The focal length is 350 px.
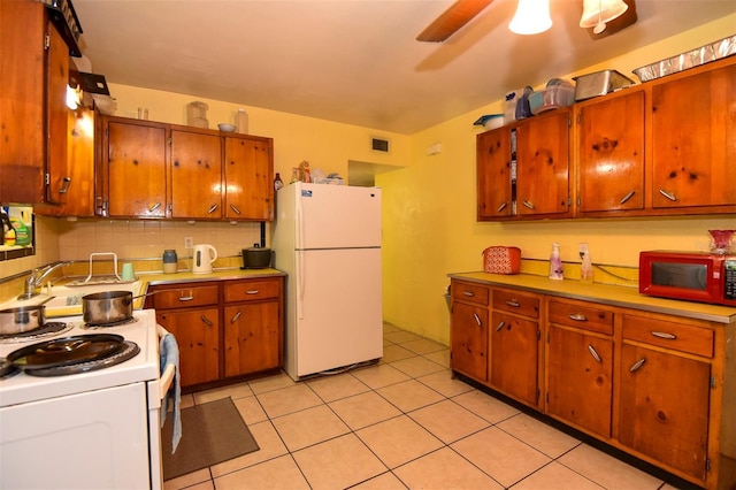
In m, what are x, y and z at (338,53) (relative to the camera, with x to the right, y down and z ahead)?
(-0.20, -1.32, 2.42)

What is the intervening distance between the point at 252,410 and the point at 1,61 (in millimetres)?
2296

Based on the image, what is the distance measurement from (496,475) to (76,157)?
3001mm

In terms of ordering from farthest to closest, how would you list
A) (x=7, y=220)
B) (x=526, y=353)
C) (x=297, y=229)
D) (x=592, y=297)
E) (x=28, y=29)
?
1. (x=297, y=229)
2. (x=526, y=353)
3. (x=592, y=297)
4. (x=7, y=220)
5. (x=28, y=29)

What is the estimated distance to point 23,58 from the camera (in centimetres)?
125

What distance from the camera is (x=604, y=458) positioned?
198 centimetres

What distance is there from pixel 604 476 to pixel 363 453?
4.18 feet

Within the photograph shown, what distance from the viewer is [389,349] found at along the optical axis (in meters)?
3.84

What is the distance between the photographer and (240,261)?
3467 mm

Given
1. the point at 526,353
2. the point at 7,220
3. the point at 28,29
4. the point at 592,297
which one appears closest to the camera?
the point at 28,29

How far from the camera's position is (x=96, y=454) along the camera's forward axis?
1.02m

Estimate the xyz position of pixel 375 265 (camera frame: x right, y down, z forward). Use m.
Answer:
(0.07, 0.19, 3.32)

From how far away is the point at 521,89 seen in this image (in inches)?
116

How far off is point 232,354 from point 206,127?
197cm

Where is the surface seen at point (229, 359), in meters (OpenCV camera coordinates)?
(-1.14, 0.94, 2.90)

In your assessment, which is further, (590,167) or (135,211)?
(135,211)

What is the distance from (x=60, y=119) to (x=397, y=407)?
2.54 metres

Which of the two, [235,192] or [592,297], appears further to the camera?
[235,192]

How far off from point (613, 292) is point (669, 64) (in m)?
1.31

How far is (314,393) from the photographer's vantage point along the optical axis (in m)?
2.79

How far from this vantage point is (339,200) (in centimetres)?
310

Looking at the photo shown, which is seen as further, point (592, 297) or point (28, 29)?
point (592, 297)

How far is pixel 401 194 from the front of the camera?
463cm
